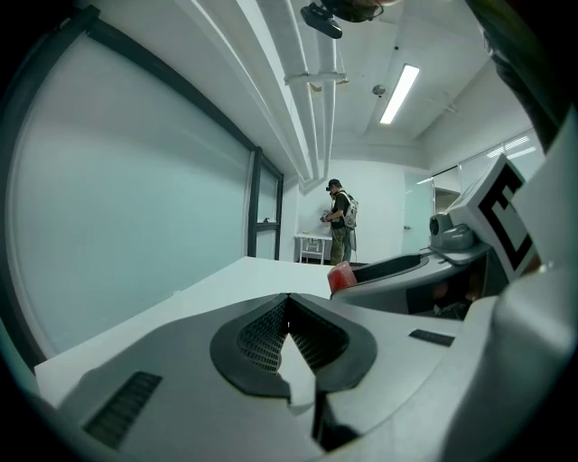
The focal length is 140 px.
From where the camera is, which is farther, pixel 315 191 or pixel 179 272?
pixel 315 191

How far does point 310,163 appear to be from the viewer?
2380 millimetres

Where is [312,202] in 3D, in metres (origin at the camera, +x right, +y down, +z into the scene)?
(0.556, -0.640, 3.135)

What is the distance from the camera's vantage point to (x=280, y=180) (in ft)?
7.153

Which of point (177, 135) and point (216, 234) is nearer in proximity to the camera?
point (177, 135)

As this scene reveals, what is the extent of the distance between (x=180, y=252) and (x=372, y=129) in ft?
13.722

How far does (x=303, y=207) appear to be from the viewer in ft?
10.436

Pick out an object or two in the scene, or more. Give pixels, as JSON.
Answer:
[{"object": "meat", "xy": [340, 279]}]

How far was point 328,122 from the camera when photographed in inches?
43.61

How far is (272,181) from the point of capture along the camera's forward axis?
2.008 metres

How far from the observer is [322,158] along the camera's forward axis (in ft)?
9.947

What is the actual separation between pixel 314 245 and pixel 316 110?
2676 millimetres

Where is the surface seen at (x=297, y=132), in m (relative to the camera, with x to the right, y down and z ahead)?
(0.109, -1.144, 1.397)

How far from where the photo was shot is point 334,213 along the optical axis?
208.9cm

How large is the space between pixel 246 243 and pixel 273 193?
998mm

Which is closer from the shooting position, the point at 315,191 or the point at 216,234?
the point at 216,234

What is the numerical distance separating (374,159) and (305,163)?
191.1 centimetres

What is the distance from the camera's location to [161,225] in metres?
0.568
